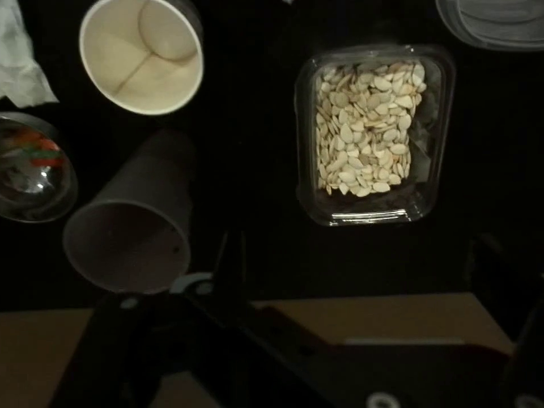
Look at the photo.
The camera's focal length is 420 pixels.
In which direction, right or left, would the paper cup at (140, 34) travel across the frame if it were brought toward the middle?
A. right B. left
Answer:
A
Pushing the container at (400, 205) leftward: does that bring it nearer the image centre?
A. yes B. no
Answer:
A
